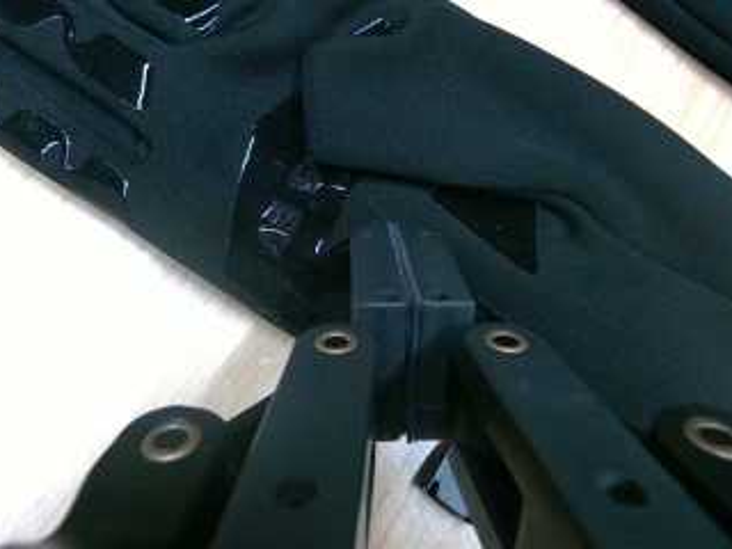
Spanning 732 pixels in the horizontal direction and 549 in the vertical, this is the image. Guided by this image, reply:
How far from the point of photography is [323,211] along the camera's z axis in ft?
0.340

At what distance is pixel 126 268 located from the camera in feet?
0.352

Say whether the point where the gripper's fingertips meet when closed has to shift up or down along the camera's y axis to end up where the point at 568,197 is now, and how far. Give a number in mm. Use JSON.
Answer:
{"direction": "up", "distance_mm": 20}

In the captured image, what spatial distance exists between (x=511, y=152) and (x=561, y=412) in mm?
72

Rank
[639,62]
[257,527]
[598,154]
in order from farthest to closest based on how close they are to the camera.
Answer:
[639,62], [598,154], [257,527]

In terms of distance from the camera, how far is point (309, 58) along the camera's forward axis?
0.362ft

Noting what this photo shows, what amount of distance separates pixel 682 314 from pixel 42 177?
148 millimetres

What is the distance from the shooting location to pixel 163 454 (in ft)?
0.189

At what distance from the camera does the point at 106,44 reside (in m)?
0.100

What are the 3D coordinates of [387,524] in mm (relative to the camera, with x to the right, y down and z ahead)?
(4, 52, 103)

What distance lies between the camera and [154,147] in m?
0.097

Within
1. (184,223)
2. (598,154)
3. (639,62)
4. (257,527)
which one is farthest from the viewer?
(639,62)

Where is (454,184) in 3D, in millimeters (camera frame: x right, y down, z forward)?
(19, -20, 109)

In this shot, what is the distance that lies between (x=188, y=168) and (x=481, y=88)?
7.2 cm

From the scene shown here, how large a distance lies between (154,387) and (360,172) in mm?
63

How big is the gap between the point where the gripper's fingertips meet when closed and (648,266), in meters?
0.058

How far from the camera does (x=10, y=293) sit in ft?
0.333

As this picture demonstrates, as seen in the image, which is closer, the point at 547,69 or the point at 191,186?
the point at 191,186

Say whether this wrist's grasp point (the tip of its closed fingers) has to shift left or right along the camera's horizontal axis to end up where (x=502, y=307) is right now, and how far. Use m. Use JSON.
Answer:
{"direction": "right", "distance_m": 0.020}

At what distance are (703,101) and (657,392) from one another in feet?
0.336

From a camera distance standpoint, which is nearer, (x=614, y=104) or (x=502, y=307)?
(x=502, y=307)

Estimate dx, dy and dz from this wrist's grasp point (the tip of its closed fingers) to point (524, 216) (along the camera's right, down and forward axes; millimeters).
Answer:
(28, -15, 3)

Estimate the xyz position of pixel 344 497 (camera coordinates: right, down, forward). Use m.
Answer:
(-0.002, 0.022, 0.049)

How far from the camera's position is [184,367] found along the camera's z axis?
10.4 centimetres

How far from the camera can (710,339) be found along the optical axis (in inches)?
4.48

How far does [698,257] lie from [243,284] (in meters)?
0.109
